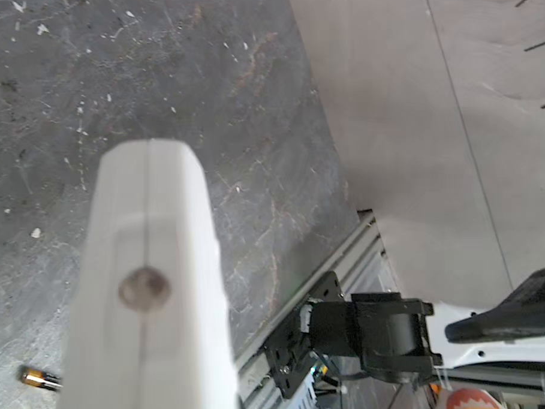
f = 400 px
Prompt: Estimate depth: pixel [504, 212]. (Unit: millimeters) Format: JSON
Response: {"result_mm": 736}

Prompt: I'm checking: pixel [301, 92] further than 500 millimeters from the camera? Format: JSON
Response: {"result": true}

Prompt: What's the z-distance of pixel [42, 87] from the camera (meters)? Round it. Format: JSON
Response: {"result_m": 0.31}

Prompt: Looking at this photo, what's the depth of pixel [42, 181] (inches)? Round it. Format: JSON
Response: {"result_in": 12}

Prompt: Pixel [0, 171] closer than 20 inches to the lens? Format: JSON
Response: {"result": true}

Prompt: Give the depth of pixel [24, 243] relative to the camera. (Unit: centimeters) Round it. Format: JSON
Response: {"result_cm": 28}

